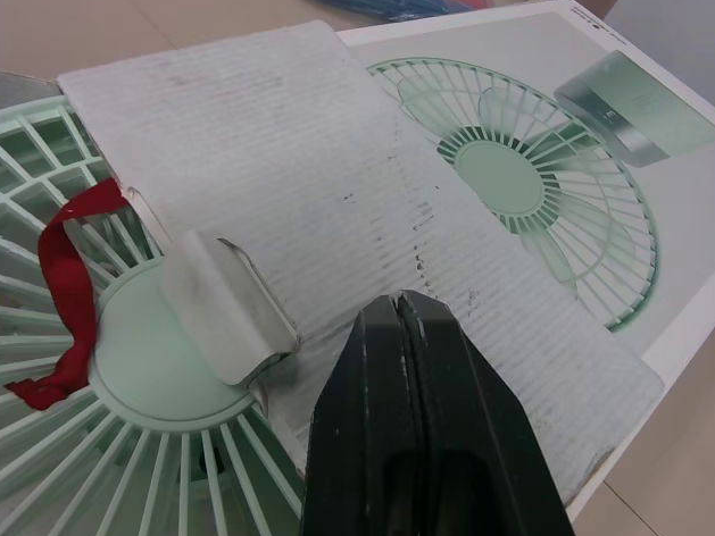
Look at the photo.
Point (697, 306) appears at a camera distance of 128mm.
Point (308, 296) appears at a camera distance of 99mm.
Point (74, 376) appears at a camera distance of 90mm.
